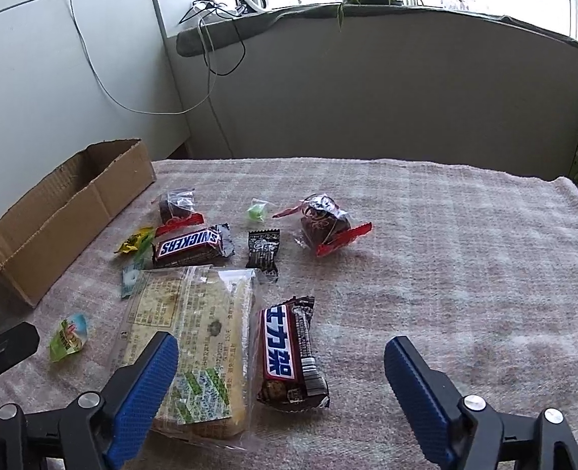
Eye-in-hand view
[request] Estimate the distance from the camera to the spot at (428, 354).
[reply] approximately 17.0 cm
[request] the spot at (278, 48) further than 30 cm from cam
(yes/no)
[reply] yes
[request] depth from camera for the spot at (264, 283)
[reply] approximately 24.0 cm
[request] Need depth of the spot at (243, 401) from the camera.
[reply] approximately 14.5 cm
